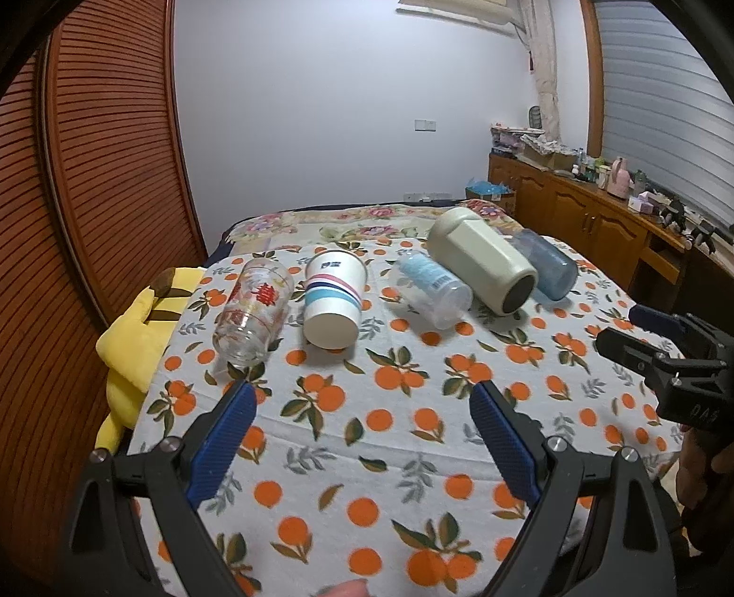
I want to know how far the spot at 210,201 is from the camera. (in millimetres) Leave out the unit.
1942
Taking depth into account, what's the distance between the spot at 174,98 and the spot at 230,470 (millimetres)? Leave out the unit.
1337
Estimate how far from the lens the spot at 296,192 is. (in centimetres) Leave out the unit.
206.1
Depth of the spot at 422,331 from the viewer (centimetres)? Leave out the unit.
29.7
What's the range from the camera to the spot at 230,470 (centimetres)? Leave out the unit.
16.9
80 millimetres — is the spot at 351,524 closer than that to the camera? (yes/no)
no
